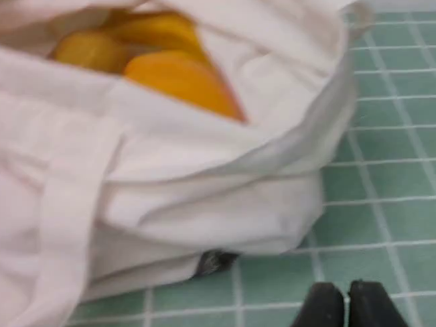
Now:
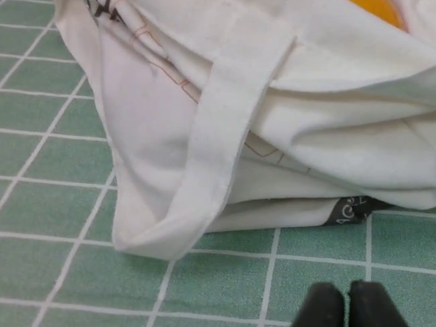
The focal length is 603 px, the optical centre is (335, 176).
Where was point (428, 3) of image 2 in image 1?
[250, 68]
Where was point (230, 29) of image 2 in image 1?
[56, 139]
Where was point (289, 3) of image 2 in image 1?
[110, 109]
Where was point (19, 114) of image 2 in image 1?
out of view
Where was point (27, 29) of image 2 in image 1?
out of view
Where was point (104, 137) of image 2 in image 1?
out of view
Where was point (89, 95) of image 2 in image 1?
out of view
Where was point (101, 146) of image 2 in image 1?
out of view
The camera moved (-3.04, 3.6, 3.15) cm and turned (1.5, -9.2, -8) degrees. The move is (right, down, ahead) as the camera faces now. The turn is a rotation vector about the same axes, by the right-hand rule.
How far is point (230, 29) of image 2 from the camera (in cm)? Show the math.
Same point in image 1: (56, 139)
Lens distortion: small
Without the rotation = (56, 139) rotated by (-1.5, 9.2, 8) degrees = (173, 127)
Shift in y = 127 - 29 = 98 px
Pixels from centre = 127 - 176 = -49 px
Depth = (focal length · move down - pixels from centre · move ahead) / shift = (603 · 3.6 - (-49) · 3.15) / 98 = (2170.8 - (-154.35)) / 98 = 2325.15 / 98 = 23.7 cm
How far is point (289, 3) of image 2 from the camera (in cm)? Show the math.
Same point in image 1: (110, 109)
Lens distortion: small
Without the rotation = (110, 109) rotated by (-1.5, 9.2, 8) degrees = (225, 105)
Shift in y = 105 - 3 = 102 px
Pixels from centre = 105 - 176 = -71 px
Depth = (focal length · move down - pixels from centre · move ahead) / shift = (603 · 3.6 - (-71) · 3.15) / 102 = (2170.8 - (-223.65)) / 102 = 2394.45 / 102 = 23.5 cm
